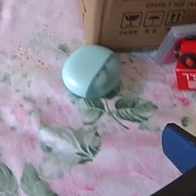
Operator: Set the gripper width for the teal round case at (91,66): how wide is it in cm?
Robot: 5.7 centimeters.
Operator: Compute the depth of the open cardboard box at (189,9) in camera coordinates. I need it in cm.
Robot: 25.9 centimeters.
